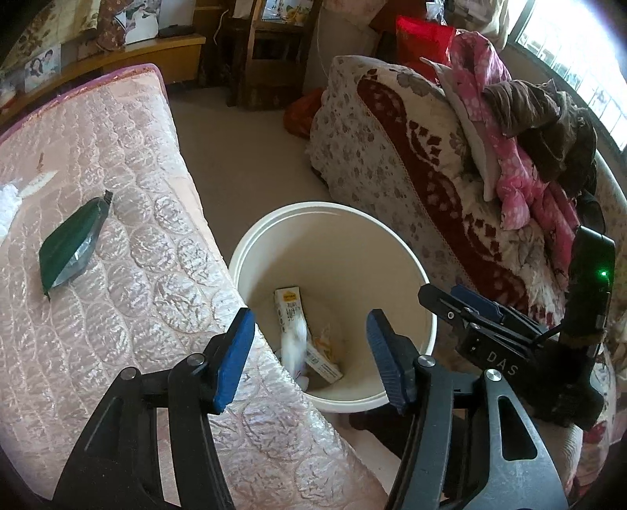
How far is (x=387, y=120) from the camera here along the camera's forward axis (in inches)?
19.59

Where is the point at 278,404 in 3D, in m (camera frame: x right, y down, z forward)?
(-0.018, 0.083, 0.116)

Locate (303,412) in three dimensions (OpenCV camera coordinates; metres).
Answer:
(-0.004, 0.091, 0.119)

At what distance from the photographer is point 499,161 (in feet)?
1.206

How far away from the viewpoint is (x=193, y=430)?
4.4cm

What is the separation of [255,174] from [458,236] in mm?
711

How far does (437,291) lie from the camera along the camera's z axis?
0.162 meters

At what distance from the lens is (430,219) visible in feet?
1.600

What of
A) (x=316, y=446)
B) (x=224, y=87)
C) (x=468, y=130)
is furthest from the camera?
(x=224, y=87)

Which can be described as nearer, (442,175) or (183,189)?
(183,189)

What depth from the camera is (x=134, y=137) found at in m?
0.193

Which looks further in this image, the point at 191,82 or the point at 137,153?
the point at 191,82

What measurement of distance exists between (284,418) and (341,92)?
0.773 metres

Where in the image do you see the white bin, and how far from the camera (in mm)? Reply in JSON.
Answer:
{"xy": [412, 275], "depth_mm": 325}

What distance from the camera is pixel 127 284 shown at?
12.3 cm

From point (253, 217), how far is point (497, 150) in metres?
0.705

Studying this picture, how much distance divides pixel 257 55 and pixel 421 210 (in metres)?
1.141

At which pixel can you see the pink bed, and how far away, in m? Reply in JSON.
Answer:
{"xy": [118, 275], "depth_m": 0.123}

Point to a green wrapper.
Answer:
[71, 243]

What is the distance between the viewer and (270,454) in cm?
9.8
